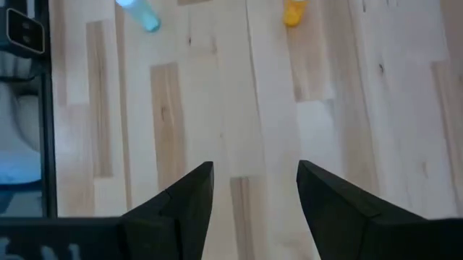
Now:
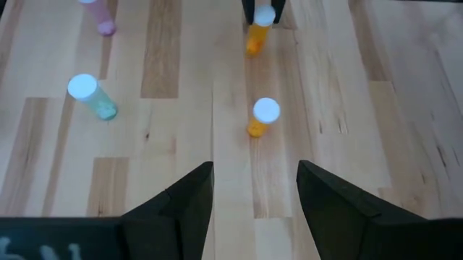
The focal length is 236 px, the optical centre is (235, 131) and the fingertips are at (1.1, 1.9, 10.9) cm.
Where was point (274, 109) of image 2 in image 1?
out of view
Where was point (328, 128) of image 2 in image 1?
[372, 3]
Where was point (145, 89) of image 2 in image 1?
out of view
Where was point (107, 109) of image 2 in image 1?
[151, 20]
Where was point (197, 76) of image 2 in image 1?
out of view
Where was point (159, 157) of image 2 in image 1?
[203, 58]
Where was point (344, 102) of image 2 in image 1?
out of view
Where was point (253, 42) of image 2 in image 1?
out of view
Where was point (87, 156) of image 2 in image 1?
[144, 65]
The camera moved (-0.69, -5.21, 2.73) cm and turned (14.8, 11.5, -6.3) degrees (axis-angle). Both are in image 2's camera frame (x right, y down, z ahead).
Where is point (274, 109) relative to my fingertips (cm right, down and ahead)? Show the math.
Match in image 1: out of view, so can't triangulate
Depth ≈ 23.6 cm
Right of the camera = (x − centre x) × depth ÷ focal length = (274 − 235) × 23.6 ÷ 236 = 3.9 cm
Down from the camera = (y − centre y) × depth ÷ focal length = (109 − 131) × 23.6 ÷ 236 = -2.2 cm
From the fingertips = (right, down, depth) − fingertips = (3.9, -2.2, 23.6) − (1.1, 1.9, 10.9) = (2.8, -4.1, 12.7) cm
If I closed now, would that point be between the fingertips? no
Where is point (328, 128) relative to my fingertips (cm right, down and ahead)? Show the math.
Match in image 1: (372, 3)
Lens distortion: small
Corrected for the turn = (372, 3) rotated by (-14.8, -11.5, 6.3) degrees = (314, 91)
Parallax in y = 91 − 128 = -37 px
Pixels from centre = 91 − 131 = -40 px
Depth = (focal length × move down − pixels from centre × move ahead) ÷ parallax = (236 × (-5.21) − (-40) × 2.73) ÷ (-37) = (-1229.56 − (-109.2)) ÷ (-37) = -1120.36 ÷ (-37) = 30.3 cm
Right of the camera = (x − centre x) × depth ÷ focal length = (328 − 235) × 30.3 ÷ 236 = 11.9 cm
Down from the camera = (y − centre y) × depth ÷ focal length = (128 − 131) × 30.3 ÷ 236 = -0.4 cm
From the fingertips = (right, down, depth) − fingertips = (11.9, -0.4, 30.3) − (1.1, 1.9, 10.9) = (10.8, -2.3, 19.4) cm
If I closed now, would that point be between the fingertips? no
